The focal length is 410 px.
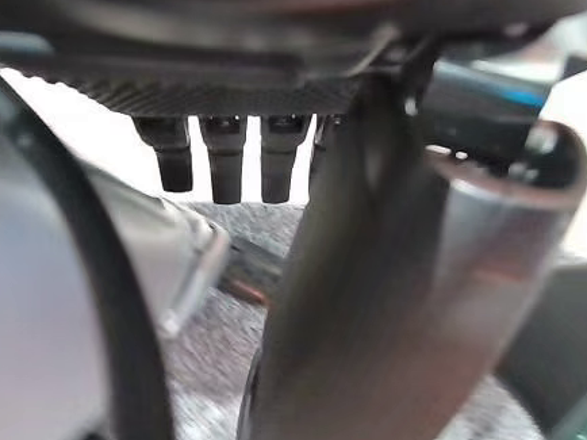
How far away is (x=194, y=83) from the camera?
0.222ft

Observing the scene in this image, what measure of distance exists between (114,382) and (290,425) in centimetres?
3.7

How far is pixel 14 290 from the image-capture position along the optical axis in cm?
11.6

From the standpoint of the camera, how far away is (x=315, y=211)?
7.6 centimetres

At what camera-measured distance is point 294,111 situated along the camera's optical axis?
0.08 m

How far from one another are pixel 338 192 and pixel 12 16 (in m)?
0.05

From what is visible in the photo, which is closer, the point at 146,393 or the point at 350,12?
the point at 350,12

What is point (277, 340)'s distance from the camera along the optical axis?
8.7cm

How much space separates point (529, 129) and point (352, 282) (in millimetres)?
32

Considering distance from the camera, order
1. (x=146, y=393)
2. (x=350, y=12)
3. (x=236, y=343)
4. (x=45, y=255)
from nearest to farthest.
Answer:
(x=350, y=12) → (x=146, y=393) → (x=45, y=255) → (x=236, y=343)

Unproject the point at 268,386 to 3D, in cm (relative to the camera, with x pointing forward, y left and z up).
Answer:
(9.1, 0.6, -3.7)

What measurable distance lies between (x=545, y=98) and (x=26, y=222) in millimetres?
126

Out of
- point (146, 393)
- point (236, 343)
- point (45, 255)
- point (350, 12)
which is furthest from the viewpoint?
point (236, 343)

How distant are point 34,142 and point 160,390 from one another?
0.167 ft

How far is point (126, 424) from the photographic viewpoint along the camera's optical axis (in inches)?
2.91

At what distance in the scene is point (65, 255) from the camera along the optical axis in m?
0.13

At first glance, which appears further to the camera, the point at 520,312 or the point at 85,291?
the point at 85,291

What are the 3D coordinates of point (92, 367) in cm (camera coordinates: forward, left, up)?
(14.8, 7.5, -5.5)

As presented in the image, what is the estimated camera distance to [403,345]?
0.07 m

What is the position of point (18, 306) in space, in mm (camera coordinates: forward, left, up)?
(118, 83, -26)

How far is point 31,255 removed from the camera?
11.8 centimetres

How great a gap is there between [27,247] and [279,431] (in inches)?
3.48
